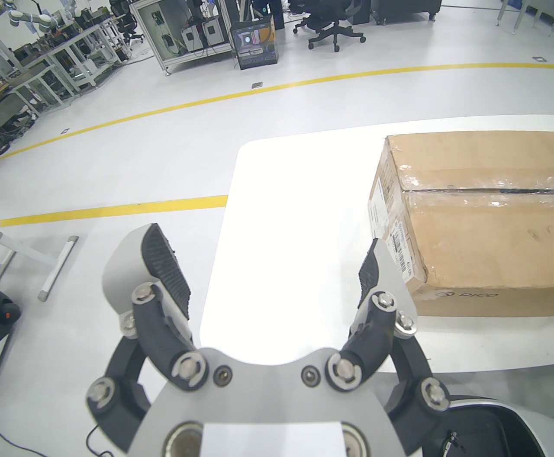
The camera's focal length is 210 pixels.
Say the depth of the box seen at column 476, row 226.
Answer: 21.7 cm.
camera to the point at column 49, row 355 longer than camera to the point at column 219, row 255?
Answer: Yes.
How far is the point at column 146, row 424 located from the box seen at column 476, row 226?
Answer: 31.6 cm.
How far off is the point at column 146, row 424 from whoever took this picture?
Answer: 4.8 cm.
